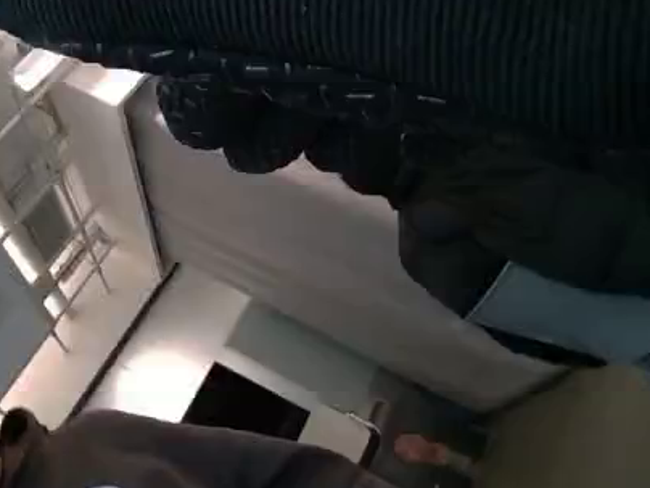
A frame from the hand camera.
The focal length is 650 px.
Operator: Measure how far the spot at pixel column 581, row 284 and the spot at pixel column 552, row 187 are from each other. Report lengths in centimeters.
Robot: 19
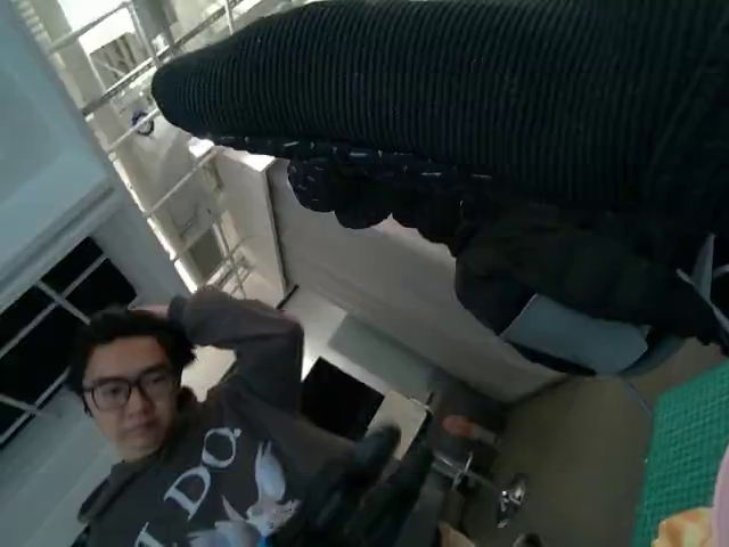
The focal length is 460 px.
Operator: Measure how far the spot at pixel column 554, row 243 and the spot at pixel column 562, row 320 are from each other. Report lengths in centimeters.
Robot: 23
